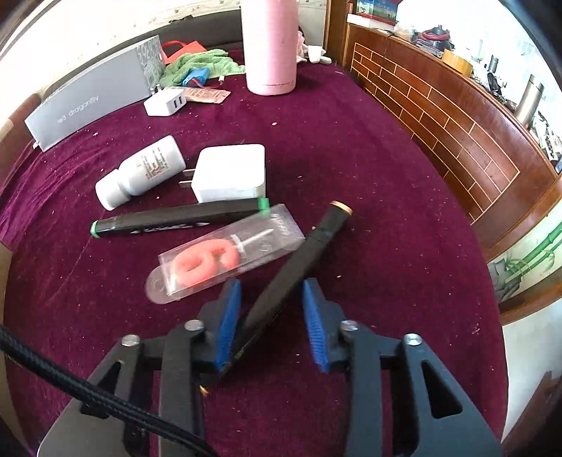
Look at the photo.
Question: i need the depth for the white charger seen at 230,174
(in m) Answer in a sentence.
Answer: The white charger seen at 230,174 is at a depth of 0.144 metres.

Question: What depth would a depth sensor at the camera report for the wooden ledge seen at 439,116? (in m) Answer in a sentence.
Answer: The z-distance from the camera to the wooden ledge seen at 439,116 is 0.479 metres.

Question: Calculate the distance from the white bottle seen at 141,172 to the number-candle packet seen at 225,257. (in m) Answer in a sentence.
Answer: A straight line from the white bottle seen at 141,172 to the number-candle packet seen at 225,257 would be 0.099 metres long.

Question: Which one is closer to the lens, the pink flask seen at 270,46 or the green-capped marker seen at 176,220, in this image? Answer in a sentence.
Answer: In the comparison between the pink flask seen at 270,46 and the green-capped marker seen at 176,220, the closer to the camera is the green-capped marker.

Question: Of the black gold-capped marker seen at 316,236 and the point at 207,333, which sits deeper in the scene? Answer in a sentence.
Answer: Of the black gold-capped marker seen at 316,236 and the point at 207,333, the one with the larger depth is the black gold-capped marker seen at 316,236.

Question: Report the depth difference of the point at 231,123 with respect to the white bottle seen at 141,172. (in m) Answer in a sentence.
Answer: The range offset of the point at 231,123 beyond the white bottle seen at 141,172 is 0.068 metres.

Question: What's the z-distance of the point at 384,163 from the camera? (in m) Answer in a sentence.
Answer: The camera is separated from the point at 384,163 by 0.179 metres.

